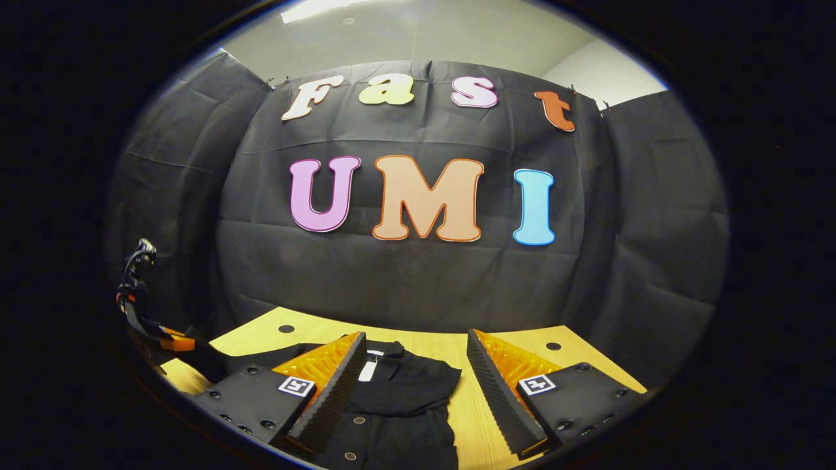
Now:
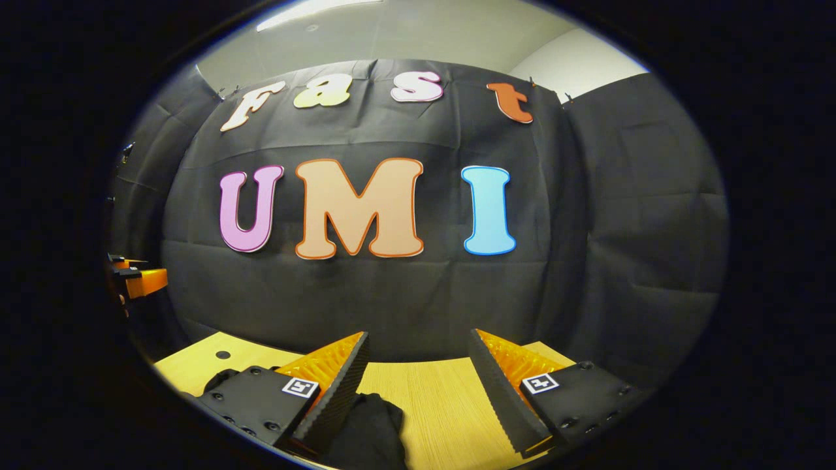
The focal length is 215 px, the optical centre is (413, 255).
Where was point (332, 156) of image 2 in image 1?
[406, 152]
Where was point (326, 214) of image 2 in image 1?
[402, 202]
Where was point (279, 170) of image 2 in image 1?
[356, 161]
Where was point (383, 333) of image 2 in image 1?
[437, 307]
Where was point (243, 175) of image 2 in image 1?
[316, 163]
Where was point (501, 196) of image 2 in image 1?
[546, 196]
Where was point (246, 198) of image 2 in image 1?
[321, 184]
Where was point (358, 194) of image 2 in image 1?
[430, 187]
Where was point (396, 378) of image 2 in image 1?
[448, 347]
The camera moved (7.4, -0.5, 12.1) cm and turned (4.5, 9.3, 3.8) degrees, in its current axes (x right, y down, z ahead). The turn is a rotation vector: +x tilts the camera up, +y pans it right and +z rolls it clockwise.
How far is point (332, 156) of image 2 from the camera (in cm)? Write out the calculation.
Match in image 1: (406, 152)
Lens distortion: too large to triangulate
Depth by eye ≈ 51.7 cm
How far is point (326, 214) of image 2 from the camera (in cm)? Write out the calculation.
Match in image 1: (402, 202)
Lens distortion: too large to triangulate
Depth by eye ≈ 52.0 cm
